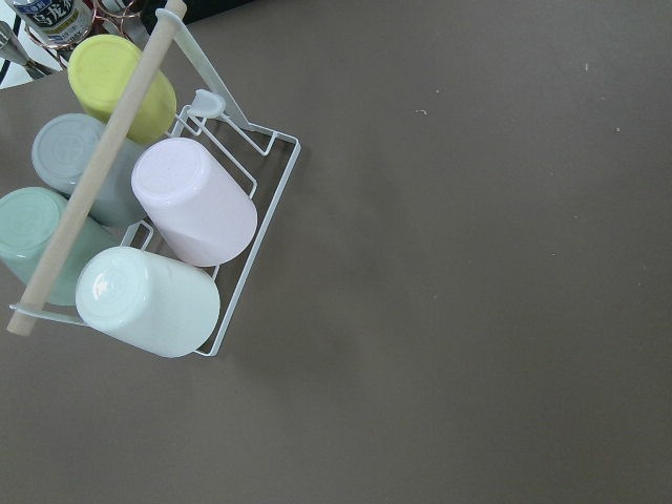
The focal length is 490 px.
Q1. Give the depth of the cup rack at pixel (128, 235) relative to the camera.
[A] 19 in [B] 36 in
A1. A

Q2. How much distance separates the camera from the point at (211, 453)?
[A] 59 in [B] 110 in [C] 32 in [D] 17 in
A2. D

Q3. Which object lies further away from the lens, the point at (92, 254) or the point at (259, 287)?
[A] the point at (92, 254) [B] the point at (259, 287)
A3. B

Q4. how much farther is the point at (213, 33) compared to the point at (101, 206)
[A] 11 in [B] 7 in [C] 3 in [D] 4 in
A4. B

Q5. Tell me how far into the scene the point at (100, 403) sits, measured from the camera.
[A] 9 in [B] 18 in [C] 5 in
A5. B

Q6. Give me the range from the camera to the point at (54, 329).
[A] 9 in [B] 4 in [C] 19 in [D] 2 in
A6. C

